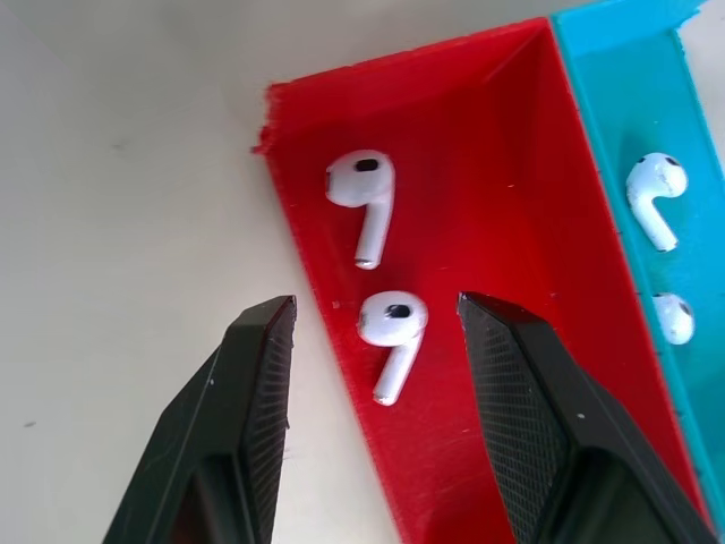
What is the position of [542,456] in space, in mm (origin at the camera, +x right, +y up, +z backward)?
(26, -26, -64)

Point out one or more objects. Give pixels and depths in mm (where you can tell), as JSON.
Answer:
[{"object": "small red tray", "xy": [486, 170], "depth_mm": 151}, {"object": "adjoining blue tray", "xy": [600, 112]}]

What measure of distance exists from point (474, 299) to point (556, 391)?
3.8cm

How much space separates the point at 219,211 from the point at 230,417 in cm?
8.2

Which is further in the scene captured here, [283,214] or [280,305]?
[283,214]

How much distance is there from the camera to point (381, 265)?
143 mm

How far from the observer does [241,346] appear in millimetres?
74

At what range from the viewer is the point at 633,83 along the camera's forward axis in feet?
0.517

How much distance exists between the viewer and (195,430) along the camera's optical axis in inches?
2.46

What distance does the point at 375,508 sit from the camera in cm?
14.2

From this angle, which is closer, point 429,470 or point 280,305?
point 280,305

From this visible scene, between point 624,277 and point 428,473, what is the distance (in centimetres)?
8.4

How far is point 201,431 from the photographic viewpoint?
2.45 inches

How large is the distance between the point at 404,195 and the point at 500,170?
0.035 meters

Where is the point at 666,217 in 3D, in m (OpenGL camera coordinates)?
(0.111, 0.021, -0.159)

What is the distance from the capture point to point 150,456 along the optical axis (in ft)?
0.202

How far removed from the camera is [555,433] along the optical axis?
61mm
